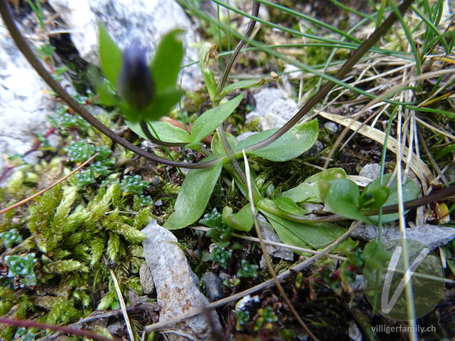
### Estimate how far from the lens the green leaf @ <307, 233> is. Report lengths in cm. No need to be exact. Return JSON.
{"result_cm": 10}

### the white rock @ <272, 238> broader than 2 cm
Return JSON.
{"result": false}

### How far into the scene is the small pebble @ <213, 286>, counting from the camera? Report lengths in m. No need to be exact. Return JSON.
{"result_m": 0.09}

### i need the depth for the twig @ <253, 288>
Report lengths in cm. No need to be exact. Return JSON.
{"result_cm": 9}

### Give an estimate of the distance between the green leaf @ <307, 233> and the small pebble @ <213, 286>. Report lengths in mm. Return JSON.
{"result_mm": 30}

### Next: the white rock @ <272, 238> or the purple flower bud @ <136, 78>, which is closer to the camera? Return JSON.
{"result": "purple flower bud"}

